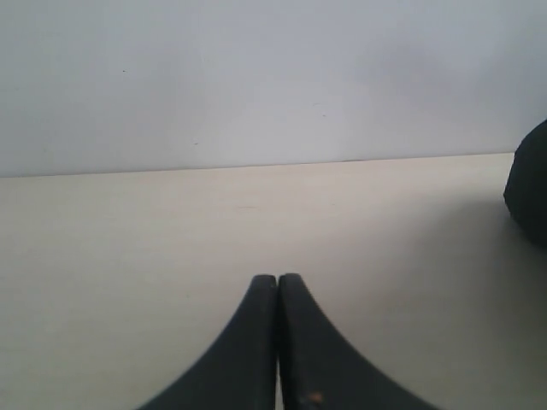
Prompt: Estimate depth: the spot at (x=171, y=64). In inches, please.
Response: 24.6 in.

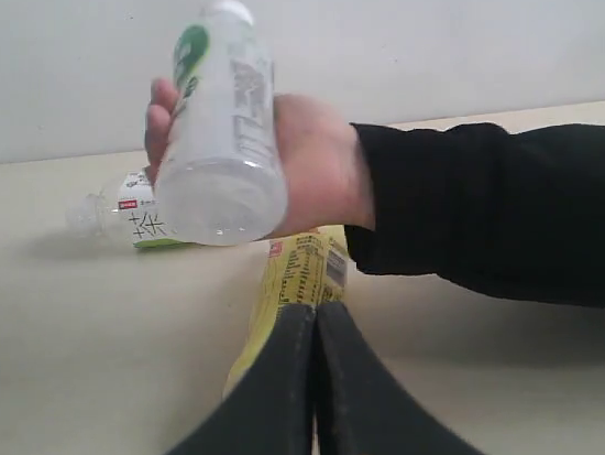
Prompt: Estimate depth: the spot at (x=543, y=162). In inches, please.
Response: 10.5 in.

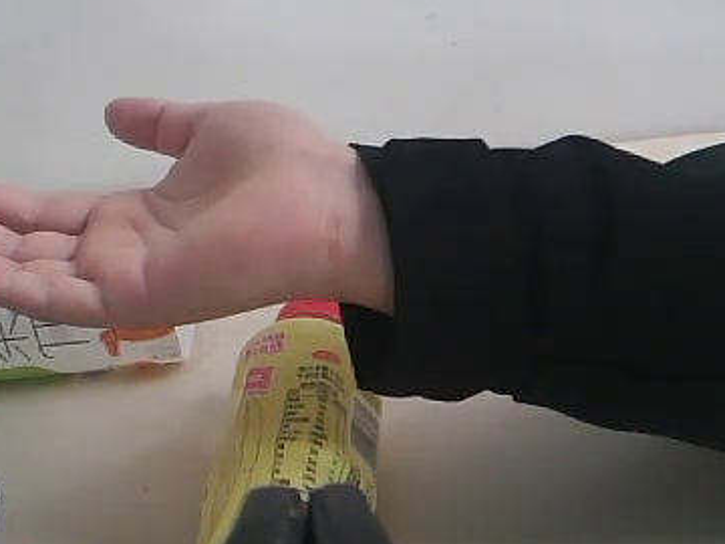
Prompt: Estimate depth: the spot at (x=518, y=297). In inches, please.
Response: 11.4 in.

